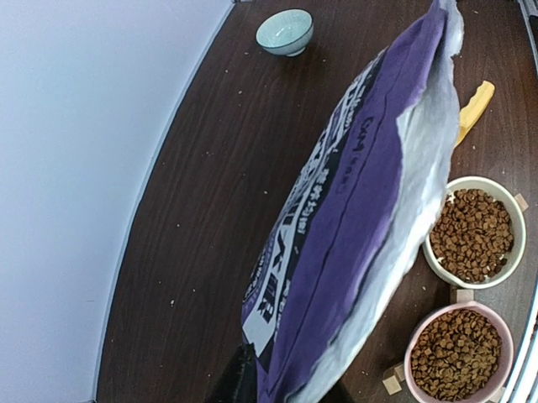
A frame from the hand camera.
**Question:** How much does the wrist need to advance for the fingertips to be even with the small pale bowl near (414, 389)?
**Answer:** 3.0 inches.

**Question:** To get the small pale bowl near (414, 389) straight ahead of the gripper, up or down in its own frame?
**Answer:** Down.

